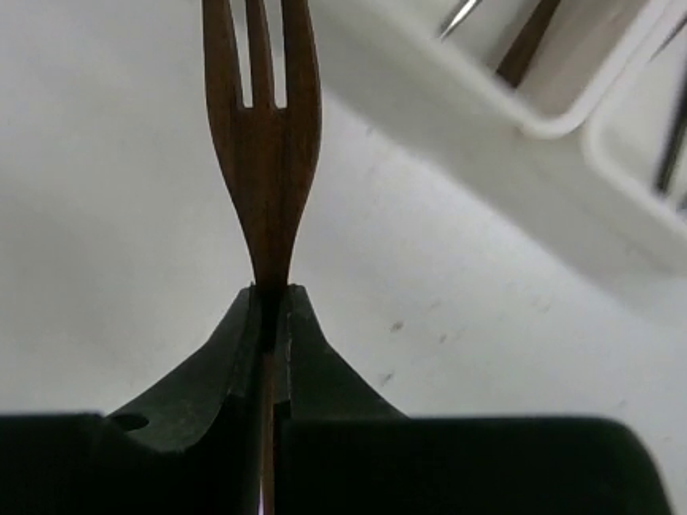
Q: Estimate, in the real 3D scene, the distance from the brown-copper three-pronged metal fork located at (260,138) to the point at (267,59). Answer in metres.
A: It comes to 0.016 metres.
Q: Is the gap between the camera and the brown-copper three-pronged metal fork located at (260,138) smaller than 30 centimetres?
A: Yep
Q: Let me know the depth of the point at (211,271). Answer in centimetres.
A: The camera is 30.3 centimetres from the point at (211,271).
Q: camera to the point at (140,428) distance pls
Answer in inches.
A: I'd say 2.7 inches.
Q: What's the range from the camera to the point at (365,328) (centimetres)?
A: The point at (365,328) sits about 31.8 centimetres away.
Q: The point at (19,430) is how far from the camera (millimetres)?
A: 33 millimetres or so.
